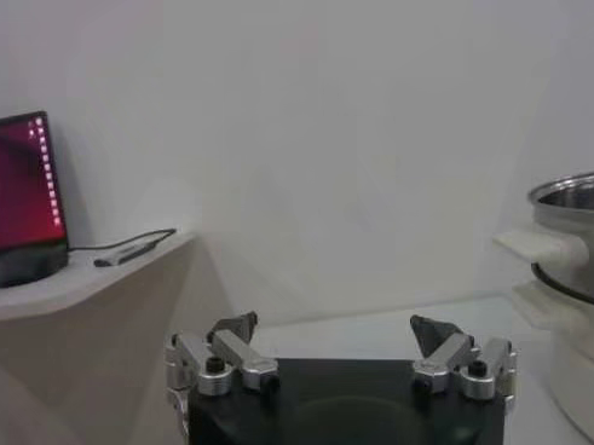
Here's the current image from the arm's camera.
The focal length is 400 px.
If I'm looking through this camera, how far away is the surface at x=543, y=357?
0.483 m or so.

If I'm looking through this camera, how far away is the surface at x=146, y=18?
0.693 m or so.

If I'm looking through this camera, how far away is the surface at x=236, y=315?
0.776 m or so.

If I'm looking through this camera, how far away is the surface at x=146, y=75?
0.713 m or so.

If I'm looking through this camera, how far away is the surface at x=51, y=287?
0.484 m or so.

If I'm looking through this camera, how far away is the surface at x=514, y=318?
0.594 m or so.

